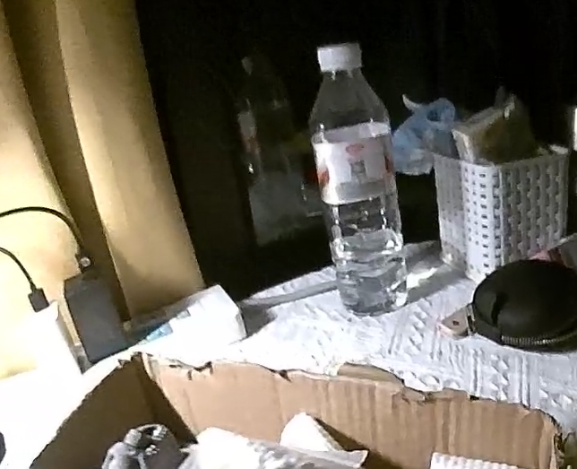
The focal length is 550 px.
Say how far the spot at <418, 222> is from the black pouch at <535, 308>. Use inches. Round it. Use a full sentence.
The direct distance between the spot at <418, 222> and the black pouch at <535, 308> works out to 9 in.
Find a shallow cardboard box. Give the pixel, then the depth in inches.
<365, 402>, 10 in
Find the white basket. Give the pixel, then the depth in inches.
<499, 204>, 17 in
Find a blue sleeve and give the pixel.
This image doesn't seem to have a blue sleeve in it.
